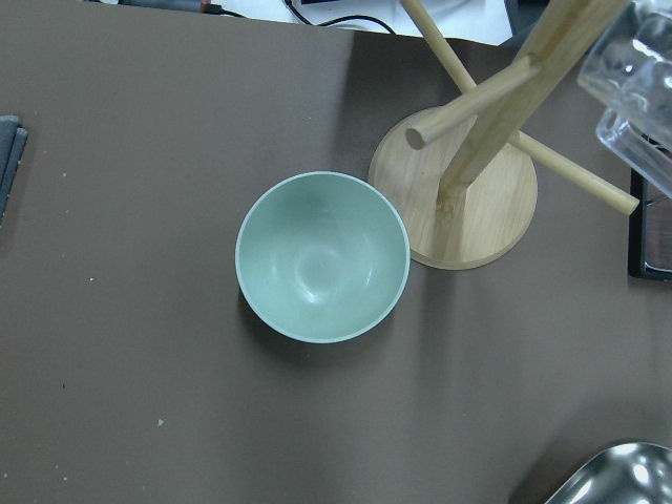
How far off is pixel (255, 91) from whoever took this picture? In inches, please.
~18.2 inches
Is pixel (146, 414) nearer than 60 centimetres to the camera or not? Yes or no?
yes
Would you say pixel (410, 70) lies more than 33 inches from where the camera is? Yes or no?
no
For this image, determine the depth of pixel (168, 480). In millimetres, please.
~398 millimetres
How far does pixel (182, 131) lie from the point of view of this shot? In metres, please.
~0.454 metres
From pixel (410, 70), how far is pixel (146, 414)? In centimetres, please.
~39.0 centimetres
